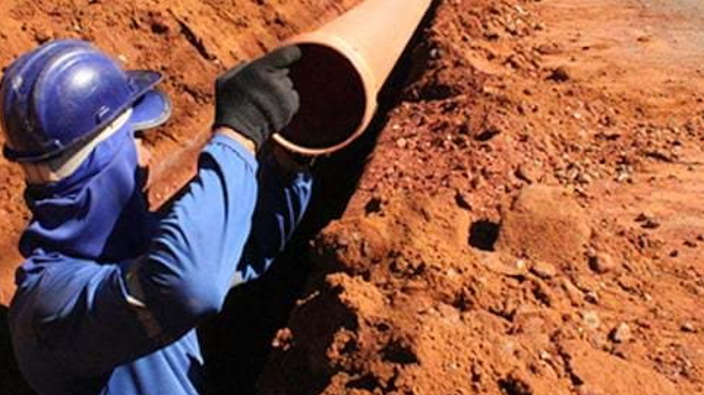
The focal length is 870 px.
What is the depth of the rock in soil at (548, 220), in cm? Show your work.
Edge pixels: (503, 213), (590, 235)
Physical size ≈ 32.9 cm
Size in pixels = √((590 − 503)² + (235 − 213)²) = 90 px
Distance from the camera = focal length × physical size ÷ size in pixels = 870 × 32.9 ÷ 90 = 318.0 cm
